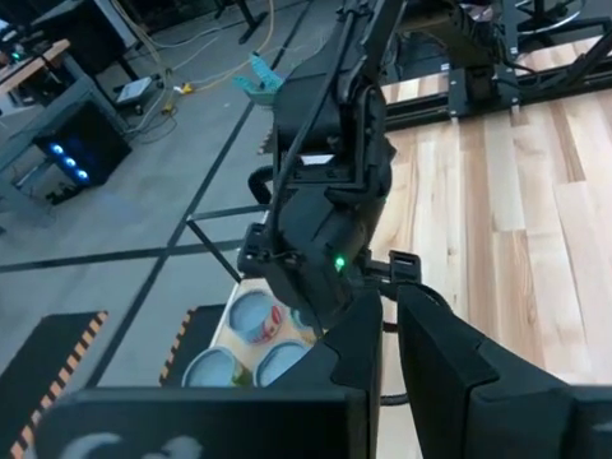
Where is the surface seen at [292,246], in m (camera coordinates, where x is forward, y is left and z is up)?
(0.281, 0.008, -0.012)

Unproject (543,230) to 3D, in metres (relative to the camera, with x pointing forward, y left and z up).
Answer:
(0.519, -0.318, -0.001)

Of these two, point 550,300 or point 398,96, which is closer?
point 550,300

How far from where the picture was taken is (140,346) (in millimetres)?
1884

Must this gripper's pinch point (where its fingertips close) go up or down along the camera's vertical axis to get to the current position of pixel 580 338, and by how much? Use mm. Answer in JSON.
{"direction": "down", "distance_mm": 97}

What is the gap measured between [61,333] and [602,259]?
7.444 ft

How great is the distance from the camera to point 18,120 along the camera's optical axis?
3334 millimetres

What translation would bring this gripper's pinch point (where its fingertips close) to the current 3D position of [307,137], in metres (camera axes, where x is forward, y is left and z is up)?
(0.189, 0.019, 0.086)

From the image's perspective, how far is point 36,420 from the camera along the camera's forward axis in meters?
1.754

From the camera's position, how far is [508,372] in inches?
2.32

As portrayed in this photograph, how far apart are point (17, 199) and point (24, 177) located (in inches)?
8.63

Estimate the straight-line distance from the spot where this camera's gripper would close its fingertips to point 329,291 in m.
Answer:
0.180

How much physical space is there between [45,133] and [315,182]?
131.65 inches

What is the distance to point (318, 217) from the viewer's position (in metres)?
0.287

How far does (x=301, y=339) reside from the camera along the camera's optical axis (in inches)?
19.99

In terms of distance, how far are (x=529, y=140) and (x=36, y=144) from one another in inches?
131.47

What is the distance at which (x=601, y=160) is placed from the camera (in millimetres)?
555

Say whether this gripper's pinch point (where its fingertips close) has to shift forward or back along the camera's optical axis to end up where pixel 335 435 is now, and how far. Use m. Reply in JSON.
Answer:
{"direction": "back", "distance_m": 0.072}

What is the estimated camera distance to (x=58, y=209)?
3.280 meters

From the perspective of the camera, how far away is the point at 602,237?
475mm

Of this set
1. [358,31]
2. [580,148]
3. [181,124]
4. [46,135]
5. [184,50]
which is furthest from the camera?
[184,50]

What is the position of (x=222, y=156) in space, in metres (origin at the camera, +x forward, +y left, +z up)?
(2.859, 0.550, 0.494)

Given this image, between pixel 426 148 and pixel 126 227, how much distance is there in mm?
2343

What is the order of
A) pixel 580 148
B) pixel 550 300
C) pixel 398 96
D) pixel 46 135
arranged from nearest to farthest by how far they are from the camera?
pixel 550 300, pixel 580 148, pixel 398 96, pixel 46 135

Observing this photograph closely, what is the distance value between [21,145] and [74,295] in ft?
4.305

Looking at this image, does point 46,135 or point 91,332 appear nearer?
point 91,332

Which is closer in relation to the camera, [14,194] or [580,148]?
[580,148]
